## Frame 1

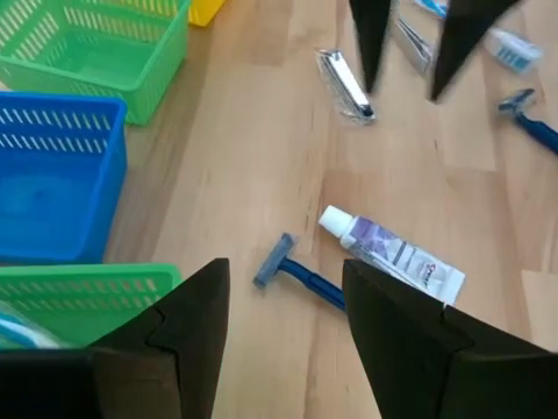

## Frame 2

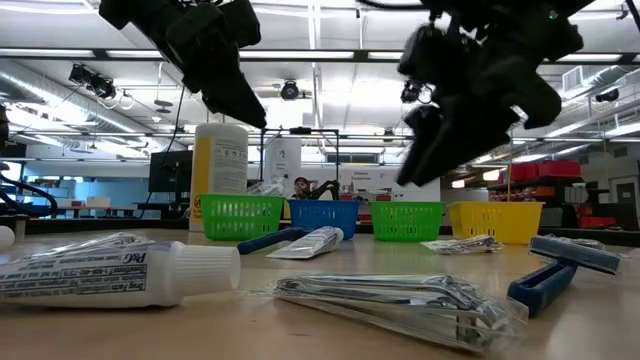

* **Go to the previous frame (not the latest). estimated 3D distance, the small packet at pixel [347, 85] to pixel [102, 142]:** 20.7cm.
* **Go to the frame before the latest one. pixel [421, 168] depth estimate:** 30.1cm.
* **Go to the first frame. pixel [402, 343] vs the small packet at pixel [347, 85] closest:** Pixel [402, 343].
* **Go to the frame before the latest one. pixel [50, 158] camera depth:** 27.9cm.
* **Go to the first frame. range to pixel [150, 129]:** 30.3cm.
